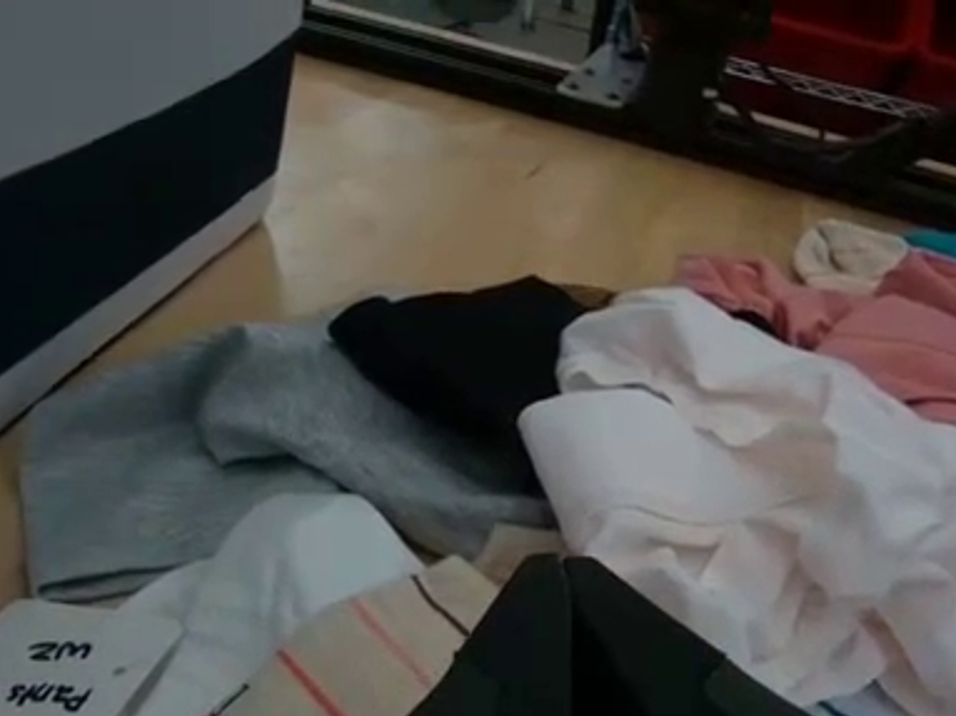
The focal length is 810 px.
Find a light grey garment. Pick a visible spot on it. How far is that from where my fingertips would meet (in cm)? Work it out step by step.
Where the fingertips would meet: at (573, 599), depth ≈ 11.0 cm
Light grey garment: at (245, 420), depth ≈ 24.8 cm
Forward = object depth − fingertip depth = 24.8 − 11.0 = 13.8 cm
Right of the fingertips ≈ -8.7 cm
Down from the fingertips ≈ -3.1 cm
Total distance = √(forward² + right² + down²) = √(13.8² + (-8.7)² + (-3.1)²) = 16.6 cm
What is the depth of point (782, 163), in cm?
57.2
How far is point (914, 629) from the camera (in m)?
0.207
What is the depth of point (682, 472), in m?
0.220
